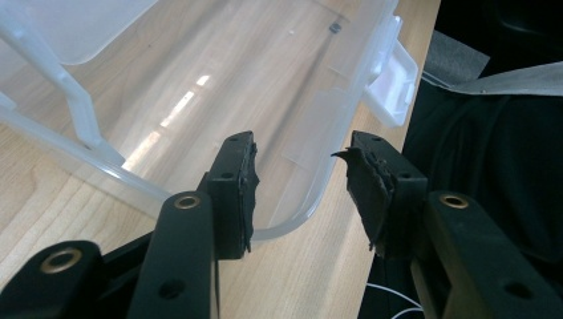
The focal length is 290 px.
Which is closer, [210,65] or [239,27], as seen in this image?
[210,65]

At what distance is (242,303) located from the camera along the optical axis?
0.651 feet

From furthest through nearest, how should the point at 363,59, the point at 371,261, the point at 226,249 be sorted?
the point at 371,261
the point at 363,59
the point at 226,249

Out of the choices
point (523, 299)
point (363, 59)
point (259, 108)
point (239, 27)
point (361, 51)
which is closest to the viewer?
point (523, 299)

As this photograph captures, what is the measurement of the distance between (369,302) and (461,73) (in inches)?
55.48

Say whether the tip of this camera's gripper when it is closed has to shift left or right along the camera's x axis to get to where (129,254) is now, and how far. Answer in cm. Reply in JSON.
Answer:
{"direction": "left", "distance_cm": 4.6}

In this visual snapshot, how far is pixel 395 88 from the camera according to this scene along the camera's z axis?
0.224m

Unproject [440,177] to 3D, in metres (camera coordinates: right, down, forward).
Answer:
(0.168, 0.019, 0.303)

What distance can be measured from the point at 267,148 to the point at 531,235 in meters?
0.233

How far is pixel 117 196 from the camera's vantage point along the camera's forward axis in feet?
0.682

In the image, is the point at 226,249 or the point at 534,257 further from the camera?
the point at 534,257

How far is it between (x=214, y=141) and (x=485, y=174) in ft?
0.852

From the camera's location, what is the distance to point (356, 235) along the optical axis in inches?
9.39

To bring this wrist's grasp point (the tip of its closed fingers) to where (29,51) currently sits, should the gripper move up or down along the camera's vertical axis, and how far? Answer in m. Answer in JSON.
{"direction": "up", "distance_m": 0.044}

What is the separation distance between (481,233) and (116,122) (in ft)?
0.815

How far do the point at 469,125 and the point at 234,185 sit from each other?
0.337 metres

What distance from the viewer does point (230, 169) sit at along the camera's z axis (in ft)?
0.281

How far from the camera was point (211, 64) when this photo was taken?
277mm

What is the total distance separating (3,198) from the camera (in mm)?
192

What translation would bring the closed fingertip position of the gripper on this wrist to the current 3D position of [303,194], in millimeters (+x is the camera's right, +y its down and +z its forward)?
(9, 22, 129)

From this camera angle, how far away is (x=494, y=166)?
27.7cm

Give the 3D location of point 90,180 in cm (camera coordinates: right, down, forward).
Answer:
(-13.8, 1.5, 20.7)

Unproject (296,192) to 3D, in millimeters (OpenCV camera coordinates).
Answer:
(13, 27, 242)

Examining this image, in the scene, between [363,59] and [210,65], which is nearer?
[363,59]

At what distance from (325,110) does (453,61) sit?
55.57 inches

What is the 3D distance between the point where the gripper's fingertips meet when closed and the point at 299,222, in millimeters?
22

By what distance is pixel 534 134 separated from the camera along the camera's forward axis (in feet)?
0.908
